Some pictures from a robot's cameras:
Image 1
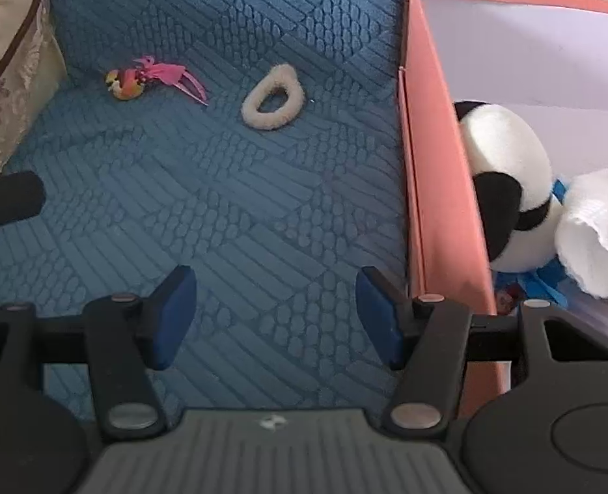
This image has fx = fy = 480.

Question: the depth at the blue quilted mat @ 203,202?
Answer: 35.2 cm

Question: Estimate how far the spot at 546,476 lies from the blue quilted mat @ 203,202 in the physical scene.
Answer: 32.8 cm

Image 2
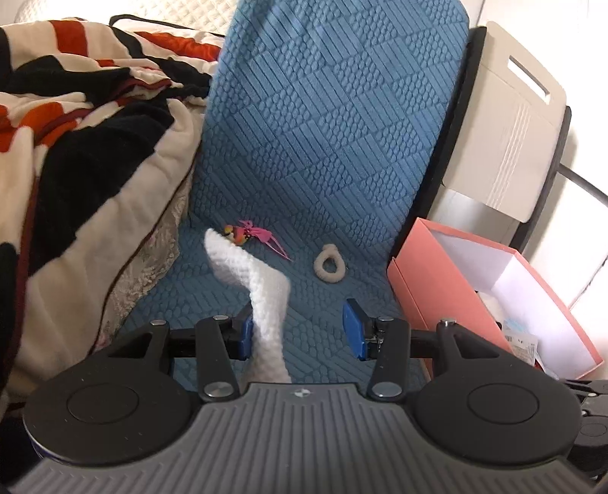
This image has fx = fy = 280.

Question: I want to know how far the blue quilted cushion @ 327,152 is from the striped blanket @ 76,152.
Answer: 33.4 cm

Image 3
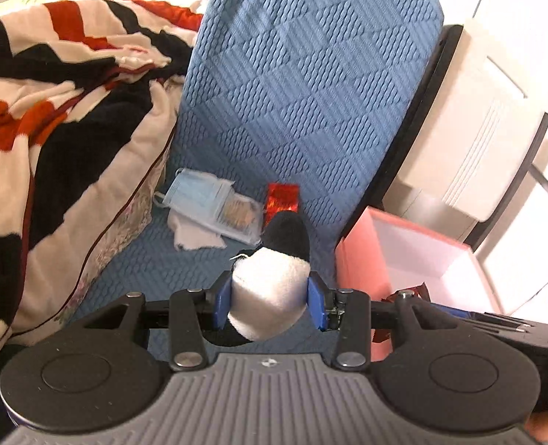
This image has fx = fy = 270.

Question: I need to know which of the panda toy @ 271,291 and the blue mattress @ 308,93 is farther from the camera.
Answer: the blue mattress

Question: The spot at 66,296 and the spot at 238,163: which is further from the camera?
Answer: the spot at 238,163

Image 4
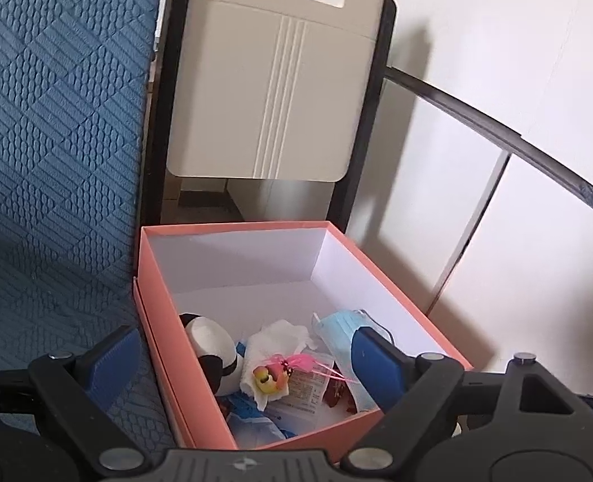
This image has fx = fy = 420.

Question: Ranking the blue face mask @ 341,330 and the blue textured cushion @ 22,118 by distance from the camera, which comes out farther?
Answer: the blue face mask

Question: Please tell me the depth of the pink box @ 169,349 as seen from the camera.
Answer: 41.9 cm

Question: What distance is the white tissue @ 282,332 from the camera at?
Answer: 52.3 cm

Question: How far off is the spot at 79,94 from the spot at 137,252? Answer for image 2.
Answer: 22.5 cm

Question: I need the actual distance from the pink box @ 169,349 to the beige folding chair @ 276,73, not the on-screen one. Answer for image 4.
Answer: 37.6 cm

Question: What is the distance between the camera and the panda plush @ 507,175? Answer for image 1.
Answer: 19.6 cm

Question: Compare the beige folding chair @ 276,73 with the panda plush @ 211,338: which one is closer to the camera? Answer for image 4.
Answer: the panda plush

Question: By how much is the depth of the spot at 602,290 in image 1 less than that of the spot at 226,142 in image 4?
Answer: 34.1 cm

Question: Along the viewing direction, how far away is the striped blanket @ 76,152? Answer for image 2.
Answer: 18.5 cm

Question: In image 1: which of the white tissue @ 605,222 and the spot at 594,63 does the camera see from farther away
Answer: the spot at 594,63

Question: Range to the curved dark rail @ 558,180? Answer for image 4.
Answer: 47.9 cm

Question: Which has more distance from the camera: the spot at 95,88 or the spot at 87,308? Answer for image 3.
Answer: the spot at 95,88

